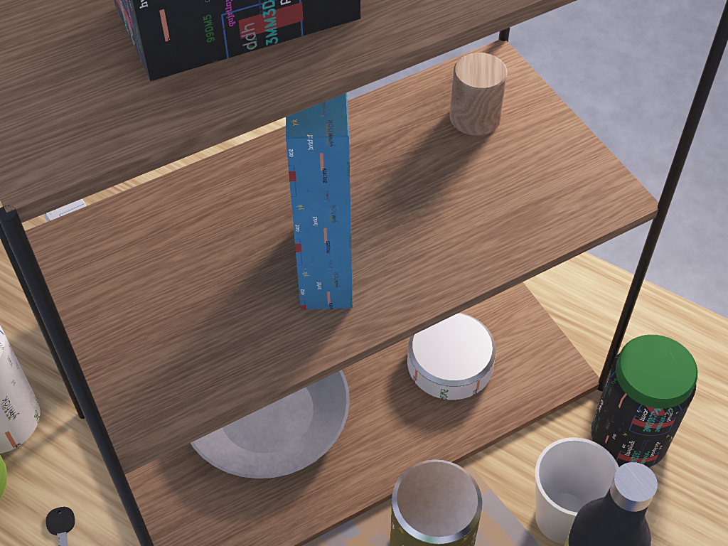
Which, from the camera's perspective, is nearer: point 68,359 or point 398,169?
point 68,359

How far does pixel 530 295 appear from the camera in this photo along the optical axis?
1130 millimetres

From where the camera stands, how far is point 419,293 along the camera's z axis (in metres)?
0.80

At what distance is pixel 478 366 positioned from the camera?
3.407 ft

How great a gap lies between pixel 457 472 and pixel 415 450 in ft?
0.41

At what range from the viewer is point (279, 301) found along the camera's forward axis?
31.46 inches

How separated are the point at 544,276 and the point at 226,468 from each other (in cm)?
39.8

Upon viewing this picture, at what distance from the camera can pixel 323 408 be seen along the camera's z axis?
1.04 metres

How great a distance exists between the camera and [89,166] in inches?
20.42

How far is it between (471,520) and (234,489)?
240 mm

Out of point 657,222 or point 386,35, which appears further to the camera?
point 657,222

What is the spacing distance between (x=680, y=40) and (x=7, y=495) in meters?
2.02

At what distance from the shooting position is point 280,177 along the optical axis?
2.854ft

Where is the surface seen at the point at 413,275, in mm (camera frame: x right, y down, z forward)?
(37, 2, 813)

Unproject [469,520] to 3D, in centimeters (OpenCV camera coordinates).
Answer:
(8.5, 19.9, 87.8)

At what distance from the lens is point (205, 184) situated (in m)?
0.87

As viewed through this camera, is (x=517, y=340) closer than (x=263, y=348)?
No
